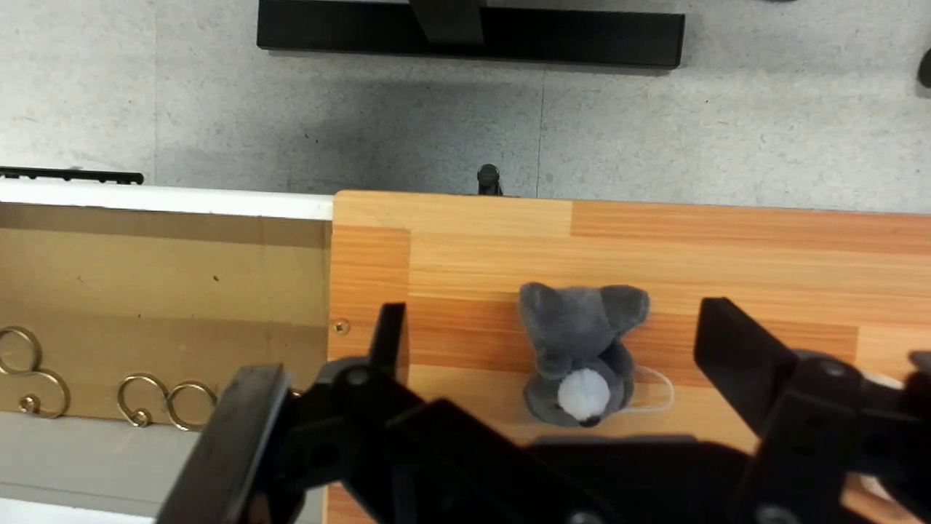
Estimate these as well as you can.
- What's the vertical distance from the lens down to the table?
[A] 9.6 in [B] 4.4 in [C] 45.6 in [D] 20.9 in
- A
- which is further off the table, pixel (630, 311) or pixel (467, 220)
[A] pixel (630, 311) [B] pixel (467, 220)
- A
